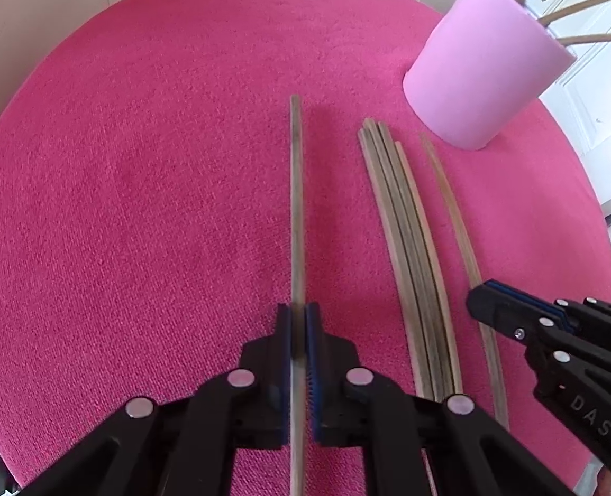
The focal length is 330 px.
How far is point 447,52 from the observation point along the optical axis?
15.6cm

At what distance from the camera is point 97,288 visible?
10.6 cm

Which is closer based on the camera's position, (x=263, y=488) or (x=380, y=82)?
(x=263, y=488)

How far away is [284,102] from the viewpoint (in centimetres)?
16.4

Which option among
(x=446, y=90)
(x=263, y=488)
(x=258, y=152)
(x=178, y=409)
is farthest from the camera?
(x=446, y=90)

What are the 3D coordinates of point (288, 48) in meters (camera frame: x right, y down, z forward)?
(-0.010, -0.129, 0.182)

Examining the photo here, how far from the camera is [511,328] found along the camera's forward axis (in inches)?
5.00

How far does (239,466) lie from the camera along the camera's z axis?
0.102 m

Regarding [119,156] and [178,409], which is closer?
[178,409]

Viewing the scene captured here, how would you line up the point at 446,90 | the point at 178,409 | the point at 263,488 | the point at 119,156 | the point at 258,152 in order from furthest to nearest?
1. the point at 446,90
2. the point at 258,152
3. the point at 119,156
4. the point at 263,488
5. the point at 178,409

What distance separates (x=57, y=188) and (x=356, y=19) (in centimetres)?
25.3

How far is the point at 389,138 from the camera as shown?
17.4 centimetres

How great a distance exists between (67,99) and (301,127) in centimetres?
13.0

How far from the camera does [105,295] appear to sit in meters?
0.106

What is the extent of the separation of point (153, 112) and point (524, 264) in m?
0.241

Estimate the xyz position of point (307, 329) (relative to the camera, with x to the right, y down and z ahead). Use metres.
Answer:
(0.001, 0.028, 0.109)

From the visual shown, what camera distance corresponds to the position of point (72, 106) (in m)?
0.124

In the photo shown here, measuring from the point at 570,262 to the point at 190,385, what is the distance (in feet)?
0.947

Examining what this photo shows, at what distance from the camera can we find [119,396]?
9.7 centimetres

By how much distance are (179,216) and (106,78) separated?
0.097 meters

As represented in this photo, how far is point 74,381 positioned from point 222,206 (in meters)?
0.095

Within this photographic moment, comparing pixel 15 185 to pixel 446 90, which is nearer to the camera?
pixel 15 185

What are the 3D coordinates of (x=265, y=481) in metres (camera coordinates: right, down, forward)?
(-0.014, 0.091, 0.102)
